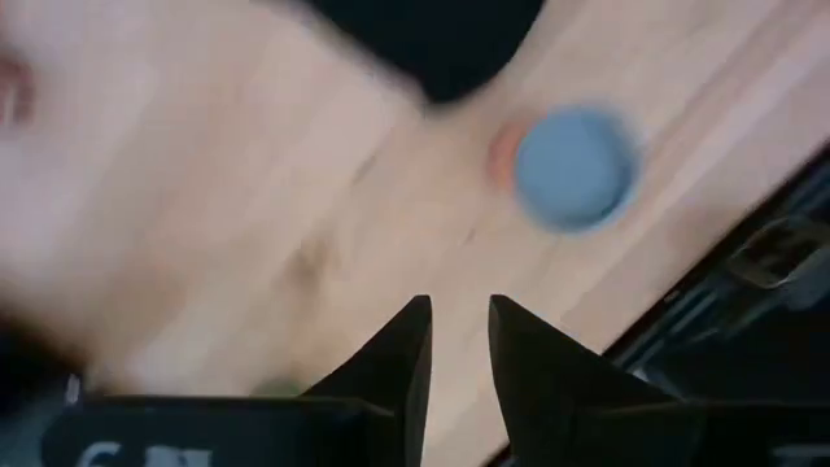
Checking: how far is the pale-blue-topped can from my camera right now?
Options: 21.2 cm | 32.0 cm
21.2 cm
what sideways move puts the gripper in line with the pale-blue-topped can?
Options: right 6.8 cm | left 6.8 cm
right 6.8 cm
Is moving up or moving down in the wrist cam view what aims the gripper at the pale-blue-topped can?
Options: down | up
up
